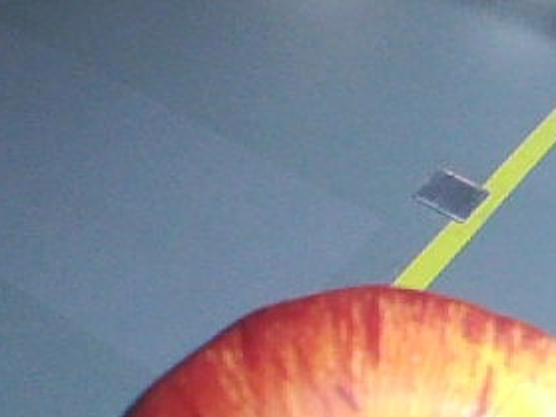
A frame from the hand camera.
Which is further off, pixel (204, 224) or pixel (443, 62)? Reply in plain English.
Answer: Pixel (443, 62) lies farther out.
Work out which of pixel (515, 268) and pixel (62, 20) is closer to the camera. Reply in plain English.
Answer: Pixel (515, 268) is closer.
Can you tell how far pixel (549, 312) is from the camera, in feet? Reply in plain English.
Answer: Estimated at 5.6 ft.
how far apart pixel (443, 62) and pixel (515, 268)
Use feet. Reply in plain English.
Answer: Around 2.1 ft, point to point.
